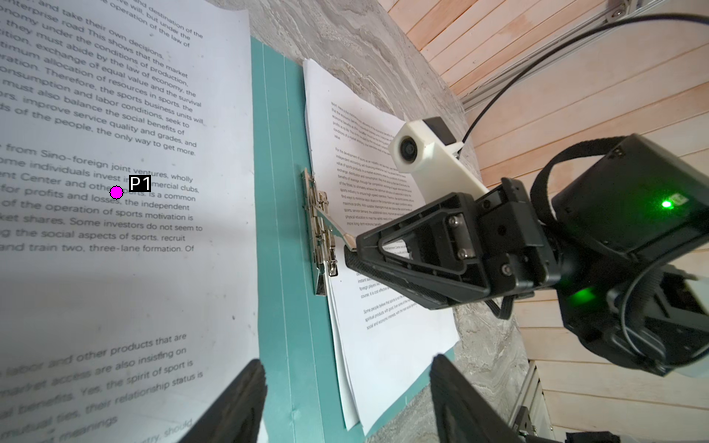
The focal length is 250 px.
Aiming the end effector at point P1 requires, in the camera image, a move up.
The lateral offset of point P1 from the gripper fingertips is 112 millimetres to the left.
